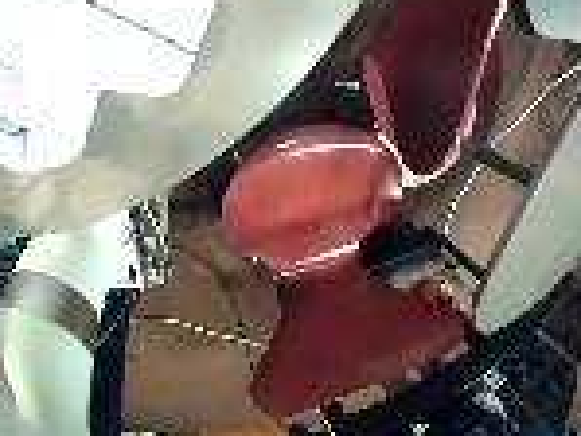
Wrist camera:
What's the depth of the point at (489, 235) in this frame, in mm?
2064
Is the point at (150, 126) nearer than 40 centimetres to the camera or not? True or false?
True.
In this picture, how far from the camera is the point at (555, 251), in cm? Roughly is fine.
67
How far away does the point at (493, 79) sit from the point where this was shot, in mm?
1214
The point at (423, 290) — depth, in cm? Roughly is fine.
137
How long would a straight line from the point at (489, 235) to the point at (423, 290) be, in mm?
1132
